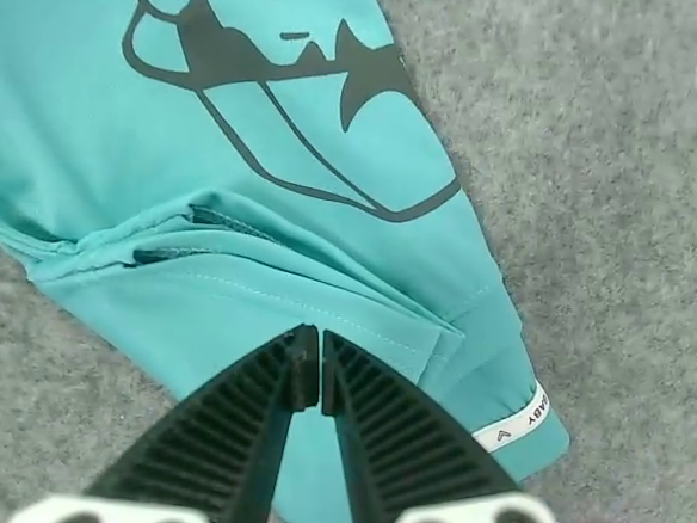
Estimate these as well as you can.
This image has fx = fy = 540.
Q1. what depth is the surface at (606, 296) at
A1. The surface at (606, 296) sits about 217 millimetres away.

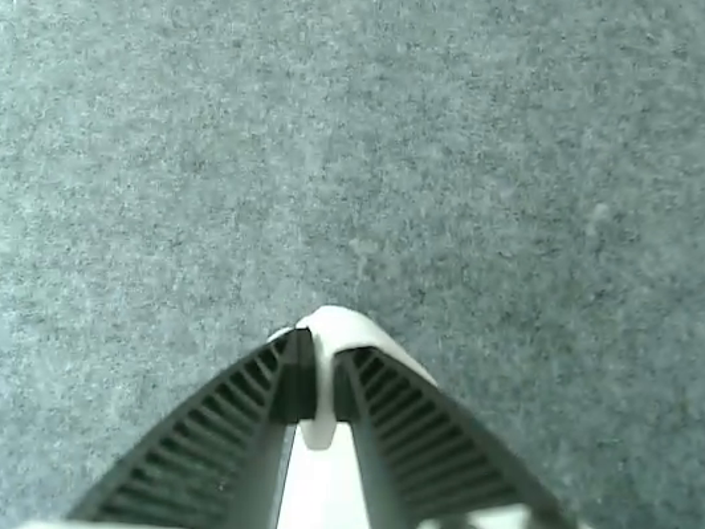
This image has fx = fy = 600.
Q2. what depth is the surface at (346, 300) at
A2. The surface at (346, 300) sits about 243 millimetres away.

